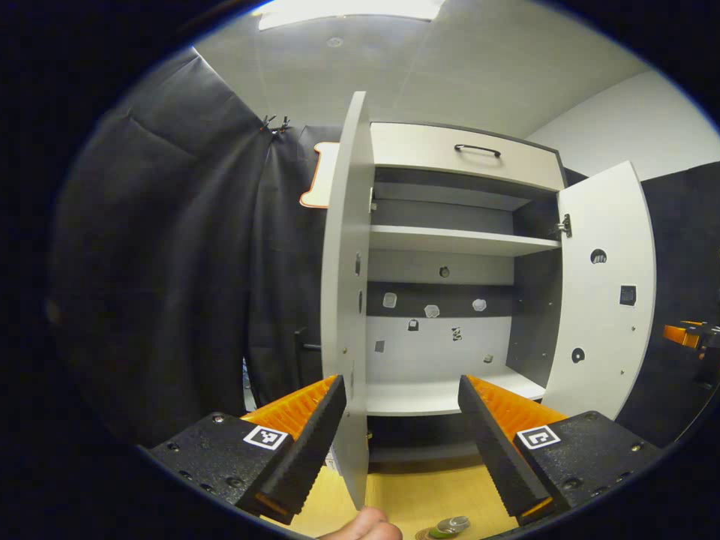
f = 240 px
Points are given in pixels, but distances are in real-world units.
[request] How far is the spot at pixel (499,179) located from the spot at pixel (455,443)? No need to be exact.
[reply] 80 cm
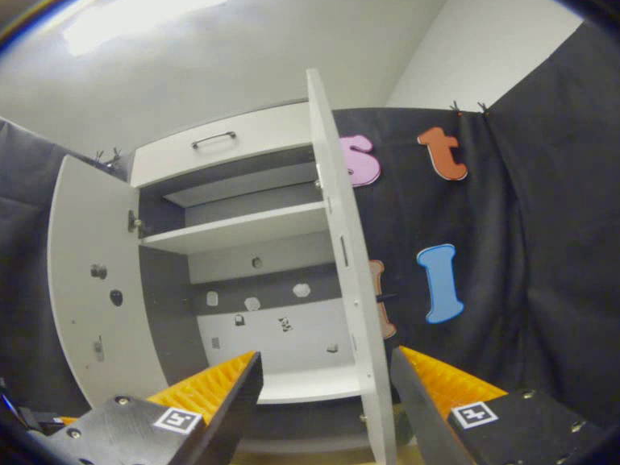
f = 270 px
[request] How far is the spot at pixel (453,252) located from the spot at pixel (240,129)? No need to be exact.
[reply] 83 cm
